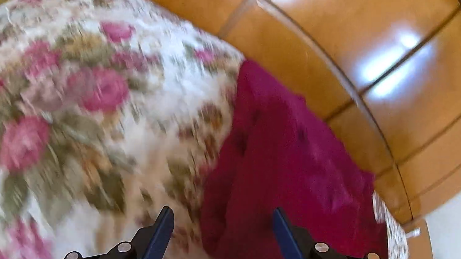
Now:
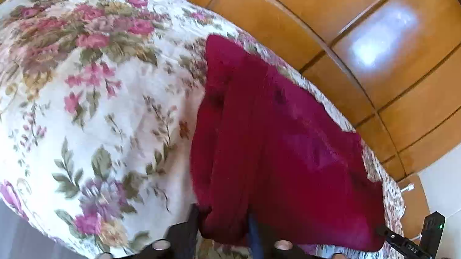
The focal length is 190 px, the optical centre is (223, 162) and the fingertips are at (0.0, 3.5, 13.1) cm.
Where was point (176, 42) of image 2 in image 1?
[164, 127]
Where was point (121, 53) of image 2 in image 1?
[59, 190]
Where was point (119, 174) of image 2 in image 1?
out of view
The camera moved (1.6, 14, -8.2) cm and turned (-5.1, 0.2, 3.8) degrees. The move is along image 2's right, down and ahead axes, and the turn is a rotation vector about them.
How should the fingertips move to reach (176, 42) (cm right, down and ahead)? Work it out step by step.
In image 1: (164, 127)
Lens distortion: too large to triangulate
Depth ≈ 24.4 cm
Right of the camera ≈ -7.3 cm
Down from the camera ≈ -18.5 cm
Offset = (right, down, depth) − fingertips = (-7.3, -18.5, 24.4) − (0.0, 3.5, 13.1) = (-7.3, -22.0, 11.3) cm
Between the fingers? no
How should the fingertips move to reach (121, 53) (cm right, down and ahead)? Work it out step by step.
In image 1: (59, 190)
Lens distortion: too large to triangulate
Depth ≈ 16.9 cm
Right of the camera ≈ -11.9 cm
Down from the camera ≈ -12.6 cm
Offset = (right, down, depth) − fingertips = (-11.9, -12.6, 16.9) − (0.0, 3.5, 13.1) = (-11.9, -16.1, 3.8) cm
Between the fingers? no
